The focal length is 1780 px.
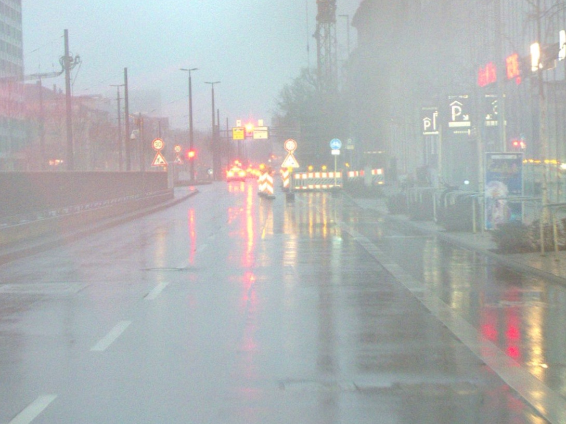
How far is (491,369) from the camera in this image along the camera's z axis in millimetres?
19723

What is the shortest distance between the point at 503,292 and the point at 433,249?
0.91 m

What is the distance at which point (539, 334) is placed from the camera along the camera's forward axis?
64.4 ft

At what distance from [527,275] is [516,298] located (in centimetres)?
30

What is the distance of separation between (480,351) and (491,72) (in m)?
3.07

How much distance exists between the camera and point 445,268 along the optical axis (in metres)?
19.7

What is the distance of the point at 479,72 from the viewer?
1967 centimetres

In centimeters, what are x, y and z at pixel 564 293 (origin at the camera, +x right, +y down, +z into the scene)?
(310, 89, 1968)

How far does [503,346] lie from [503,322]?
1.04ft

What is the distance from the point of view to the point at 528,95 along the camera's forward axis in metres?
19.7

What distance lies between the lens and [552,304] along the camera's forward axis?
64.4 ft

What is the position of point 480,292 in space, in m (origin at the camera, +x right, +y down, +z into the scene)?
(2.18, 0.88, 19.67)

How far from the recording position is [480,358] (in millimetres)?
19668

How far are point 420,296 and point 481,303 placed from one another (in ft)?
2.22

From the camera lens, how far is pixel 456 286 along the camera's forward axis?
64.6ft

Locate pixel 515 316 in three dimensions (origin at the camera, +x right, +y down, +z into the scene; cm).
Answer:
(256, 115, 1968)

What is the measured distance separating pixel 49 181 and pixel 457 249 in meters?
18.7

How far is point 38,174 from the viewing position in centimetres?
3553
